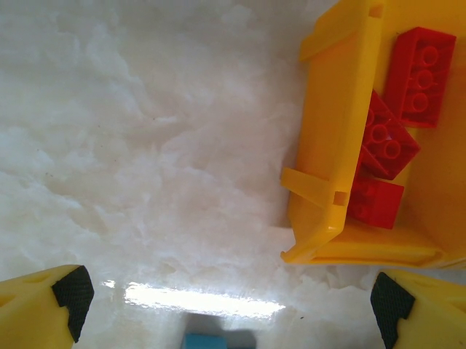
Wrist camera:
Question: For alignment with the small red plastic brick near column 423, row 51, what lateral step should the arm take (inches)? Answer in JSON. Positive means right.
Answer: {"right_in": 5.2}

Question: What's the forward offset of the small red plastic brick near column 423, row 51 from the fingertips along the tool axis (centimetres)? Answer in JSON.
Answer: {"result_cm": 14.4}

